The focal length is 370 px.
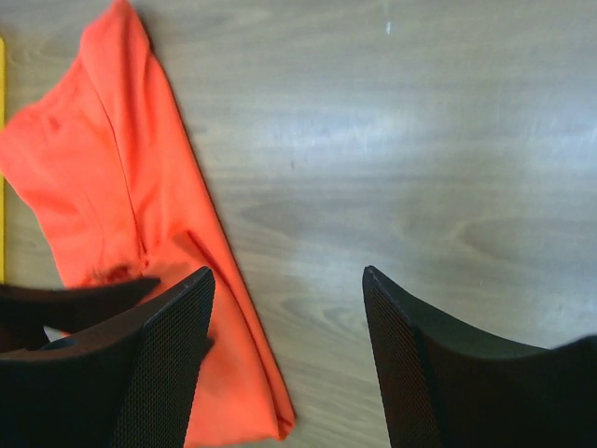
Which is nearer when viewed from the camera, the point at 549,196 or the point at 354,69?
the point at 549,196

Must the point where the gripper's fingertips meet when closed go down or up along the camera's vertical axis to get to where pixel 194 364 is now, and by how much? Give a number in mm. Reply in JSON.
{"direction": "down", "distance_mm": 27}

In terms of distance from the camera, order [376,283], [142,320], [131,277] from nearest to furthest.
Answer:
[142,320] → [376,283] → [131,277]

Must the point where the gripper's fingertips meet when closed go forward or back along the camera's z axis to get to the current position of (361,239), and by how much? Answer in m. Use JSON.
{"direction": "forward", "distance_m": 0.095}

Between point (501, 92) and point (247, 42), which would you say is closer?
point (501, 92)

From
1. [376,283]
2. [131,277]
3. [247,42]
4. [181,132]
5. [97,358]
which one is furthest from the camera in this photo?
[131,277]

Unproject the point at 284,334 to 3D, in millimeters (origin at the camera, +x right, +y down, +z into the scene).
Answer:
(-13, 84, 283)

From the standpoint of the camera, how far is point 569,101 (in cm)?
18.2

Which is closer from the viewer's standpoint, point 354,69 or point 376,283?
point 376,283

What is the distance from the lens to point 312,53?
24.1 centimetres

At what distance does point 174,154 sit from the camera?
297mm

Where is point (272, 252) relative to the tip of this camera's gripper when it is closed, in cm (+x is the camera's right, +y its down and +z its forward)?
(-1.5, 0.0, 12.8)

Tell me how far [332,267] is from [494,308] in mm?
103

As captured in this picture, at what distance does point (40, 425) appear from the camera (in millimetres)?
57

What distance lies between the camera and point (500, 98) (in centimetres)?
19.6

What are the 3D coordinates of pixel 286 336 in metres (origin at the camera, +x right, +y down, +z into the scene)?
(-0.011, 0.085, 0.283)

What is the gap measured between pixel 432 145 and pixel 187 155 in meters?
0.185

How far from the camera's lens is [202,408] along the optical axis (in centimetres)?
30.8

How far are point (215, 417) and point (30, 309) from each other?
164 mm

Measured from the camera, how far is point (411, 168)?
223 millimetres

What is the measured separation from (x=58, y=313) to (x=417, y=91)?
0.977 feet

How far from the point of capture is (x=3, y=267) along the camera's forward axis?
0.474 m

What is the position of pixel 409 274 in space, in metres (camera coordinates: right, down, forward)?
(0.069, 0.031, 0.232)

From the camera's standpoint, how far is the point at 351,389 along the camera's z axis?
0.864 ft

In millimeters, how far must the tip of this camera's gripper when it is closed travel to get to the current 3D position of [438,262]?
116

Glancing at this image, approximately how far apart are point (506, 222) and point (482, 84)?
7.7 centimetres

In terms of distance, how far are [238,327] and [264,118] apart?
159mm
